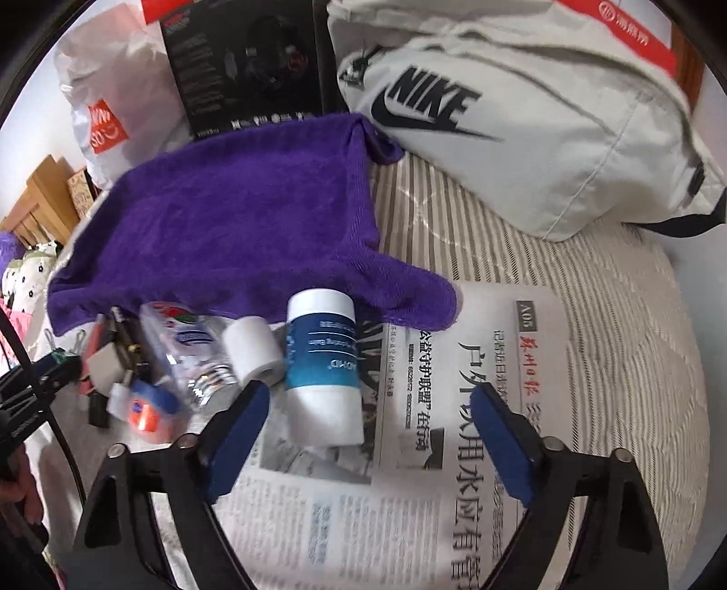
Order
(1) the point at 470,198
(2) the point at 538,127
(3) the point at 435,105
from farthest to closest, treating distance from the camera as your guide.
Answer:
(1) the point at 470,198 → (3) the point at 435,105 → (2) the point at 538,127

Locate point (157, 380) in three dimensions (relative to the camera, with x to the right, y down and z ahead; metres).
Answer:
(-0.143, 0.048, 0.145)

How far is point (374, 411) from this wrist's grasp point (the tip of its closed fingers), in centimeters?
1.9

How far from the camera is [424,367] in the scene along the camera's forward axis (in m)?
0.15

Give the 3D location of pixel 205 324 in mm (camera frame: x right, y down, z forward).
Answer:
(-108, 10, 162)

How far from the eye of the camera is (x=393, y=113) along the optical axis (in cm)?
21.5

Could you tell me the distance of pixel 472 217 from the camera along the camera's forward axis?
0.21 metres

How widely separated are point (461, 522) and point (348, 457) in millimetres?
69

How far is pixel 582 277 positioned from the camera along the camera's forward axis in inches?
7.10

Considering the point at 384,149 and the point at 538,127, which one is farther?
the point at 384,149

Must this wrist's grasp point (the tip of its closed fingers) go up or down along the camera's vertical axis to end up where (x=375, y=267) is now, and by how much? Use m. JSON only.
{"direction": "up", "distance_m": 0.057}

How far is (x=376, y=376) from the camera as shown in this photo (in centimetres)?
14.8

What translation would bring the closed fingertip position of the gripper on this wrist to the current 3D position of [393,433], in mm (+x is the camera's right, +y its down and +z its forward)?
(11, 27, 4)

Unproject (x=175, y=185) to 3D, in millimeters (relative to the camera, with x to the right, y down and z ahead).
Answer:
(-229, -146, 247)

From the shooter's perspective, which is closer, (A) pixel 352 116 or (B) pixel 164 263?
(B) pixel 164 263

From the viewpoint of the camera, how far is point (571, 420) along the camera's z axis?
0.13 meters

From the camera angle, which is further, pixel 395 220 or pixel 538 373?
pixel 395 220

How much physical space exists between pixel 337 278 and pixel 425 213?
0.11 m

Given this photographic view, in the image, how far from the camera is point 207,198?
0.23 meters

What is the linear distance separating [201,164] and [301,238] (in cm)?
19.8

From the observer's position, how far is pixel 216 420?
0.08m

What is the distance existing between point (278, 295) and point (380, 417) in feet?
0.28

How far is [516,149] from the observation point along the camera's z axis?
152 mm

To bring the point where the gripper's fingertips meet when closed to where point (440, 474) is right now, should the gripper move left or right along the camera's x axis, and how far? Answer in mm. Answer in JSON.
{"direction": "right", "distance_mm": 35}

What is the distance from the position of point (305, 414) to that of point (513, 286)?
0.14 m

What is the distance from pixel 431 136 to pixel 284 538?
29.8 centimetres

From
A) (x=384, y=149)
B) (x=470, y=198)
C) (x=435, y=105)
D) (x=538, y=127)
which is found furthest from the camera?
(x=384, y=149)
